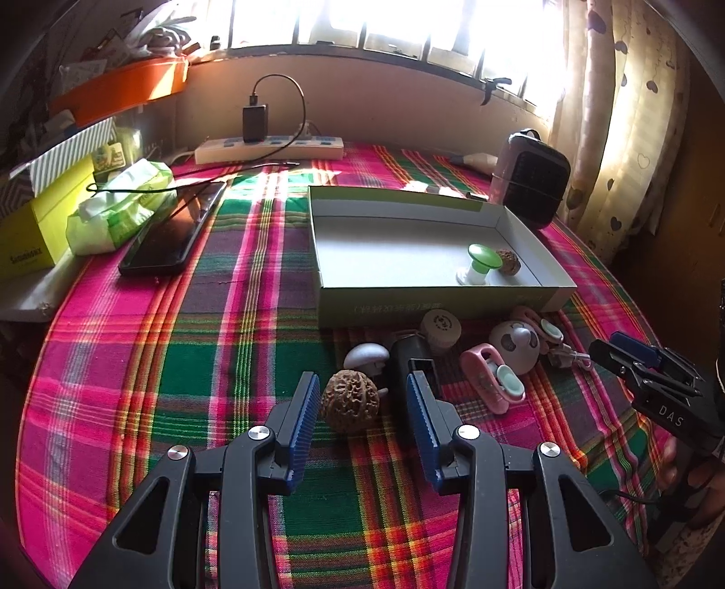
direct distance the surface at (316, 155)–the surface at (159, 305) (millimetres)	345
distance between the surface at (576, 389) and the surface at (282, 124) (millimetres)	650
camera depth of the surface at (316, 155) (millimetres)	400
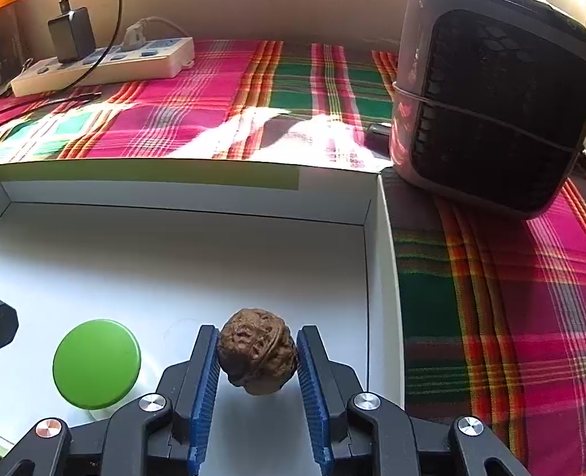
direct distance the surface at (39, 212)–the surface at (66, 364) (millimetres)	136
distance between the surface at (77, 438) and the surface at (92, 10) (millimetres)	585
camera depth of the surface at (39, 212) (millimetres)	178
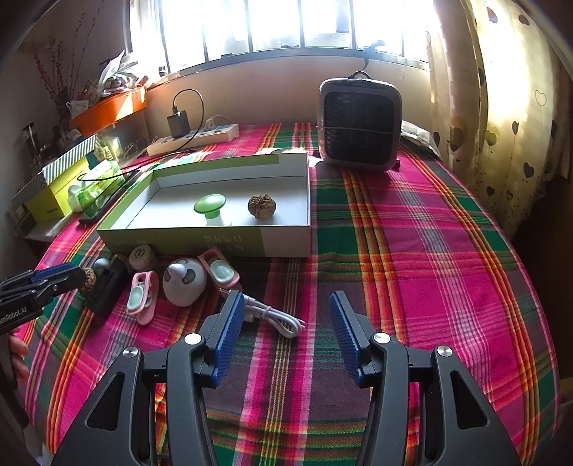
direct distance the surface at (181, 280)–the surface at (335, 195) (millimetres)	192
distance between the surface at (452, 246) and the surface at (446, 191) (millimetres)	125
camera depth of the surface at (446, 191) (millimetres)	254
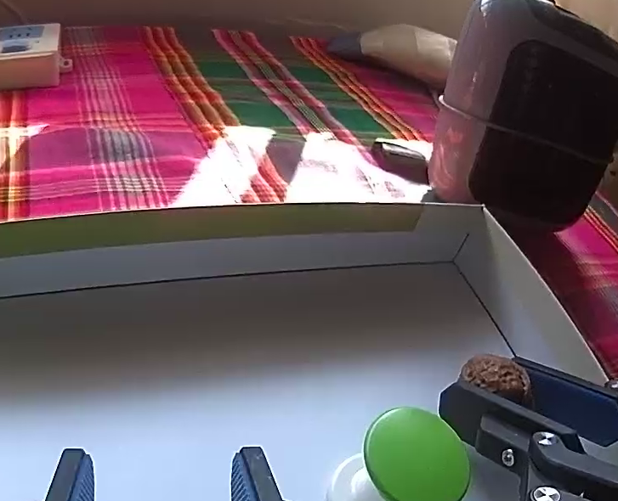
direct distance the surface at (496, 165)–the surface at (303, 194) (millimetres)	107
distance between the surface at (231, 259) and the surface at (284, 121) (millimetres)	164
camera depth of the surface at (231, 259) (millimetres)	198
